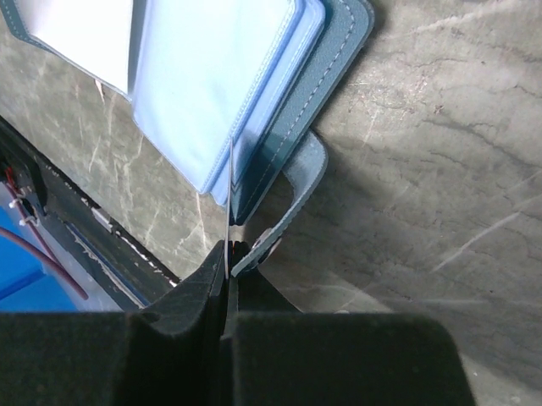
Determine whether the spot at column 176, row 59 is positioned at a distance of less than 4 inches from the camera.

nope

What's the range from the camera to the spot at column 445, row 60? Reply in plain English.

The image puts the spot at column 445, row 60 at a depth of 3.5 inches.

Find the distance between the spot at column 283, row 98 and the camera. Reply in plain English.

The spot at column 283, row 98 is at a depth of 4.6 inches.

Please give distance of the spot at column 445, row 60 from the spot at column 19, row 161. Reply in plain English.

A straight line from the spot at column 445, row 60 to the spot at column 19, row 161 would be 15.6 inches long.

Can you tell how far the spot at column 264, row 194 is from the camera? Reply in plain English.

Seen from the camera, the spot at column 264, row 194 lies at a depth of 5.6 inches.

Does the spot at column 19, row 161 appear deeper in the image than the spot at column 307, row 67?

yep

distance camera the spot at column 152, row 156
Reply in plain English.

From the viewpoint of this photo, the spot at column 152, row 156 is 7.8 inches away.

